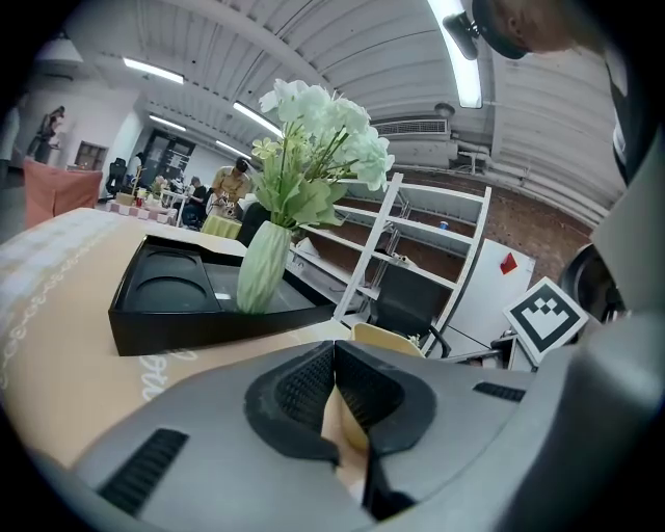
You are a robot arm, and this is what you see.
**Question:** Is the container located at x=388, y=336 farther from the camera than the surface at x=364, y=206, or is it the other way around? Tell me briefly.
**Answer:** The surface at x=364, y=206 is farther.

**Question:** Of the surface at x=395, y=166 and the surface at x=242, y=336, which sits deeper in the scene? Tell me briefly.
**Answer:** The surface at x=395, y=166 is farther.

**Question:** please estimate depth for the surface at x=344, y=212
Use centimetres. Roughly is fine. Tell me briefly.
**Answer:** 219 cm from the camera.

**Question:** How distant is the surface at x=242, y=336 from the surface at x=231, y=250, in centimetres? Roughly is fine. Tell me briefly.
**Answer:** Estimated: 38 cm.

